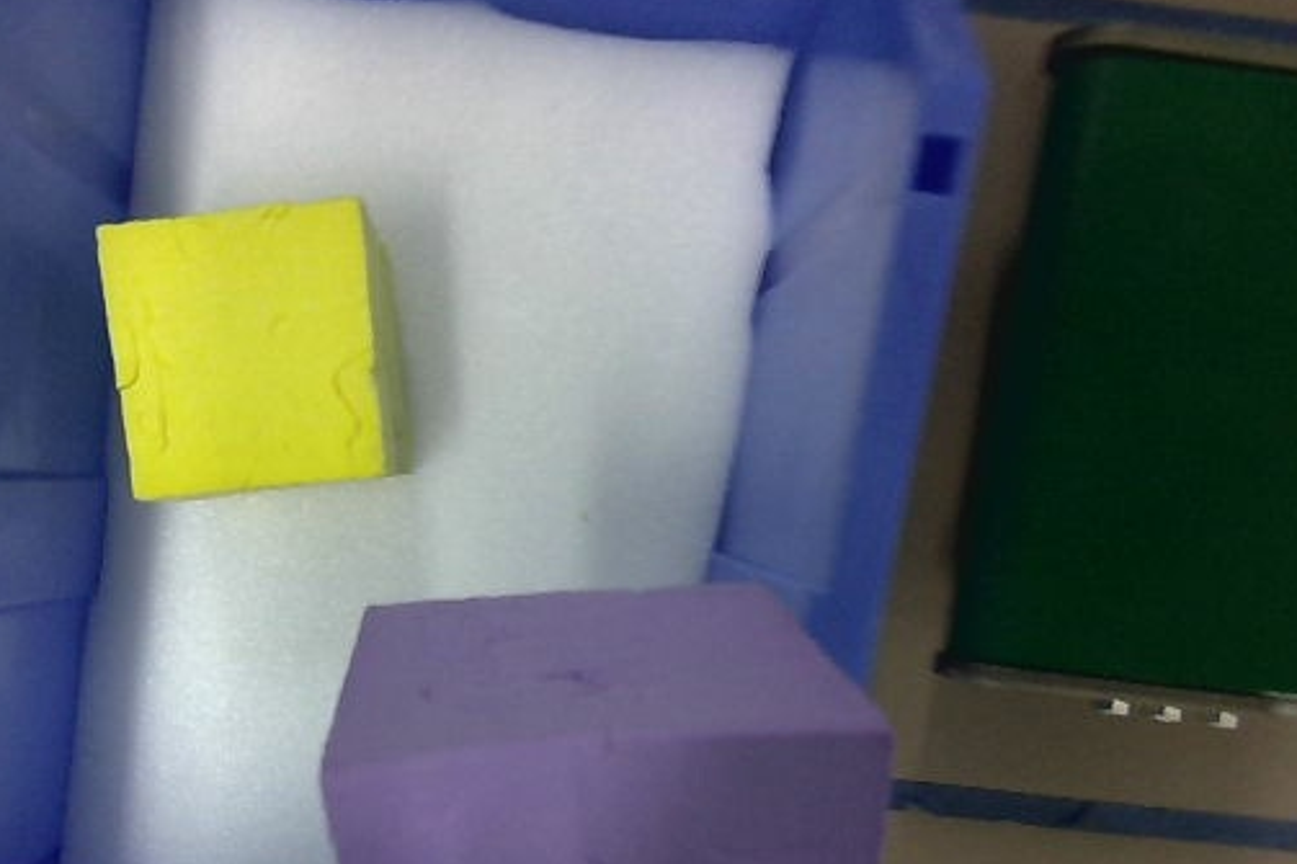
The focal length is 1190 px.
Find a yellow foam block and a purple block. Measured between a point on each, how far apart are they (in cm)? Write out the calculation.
Yellow foam block: pixel (251, 315), depth ≈ 26.3 cm
Purple block: pixel (604, 800), depth ≈ 11.9 cm
Difference in the image plane ≈ 10.7 cm
Depth difference = 26.3 − 11.9 = 14.4 cm
Total distance = √(difference in the image plane² + depth difference²) = √(10.7² + 14.4²) = 17.9 cm
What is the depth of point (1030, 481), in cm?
29.7
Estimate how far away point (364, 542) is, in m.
0.325
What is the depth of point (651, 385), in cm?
32.3
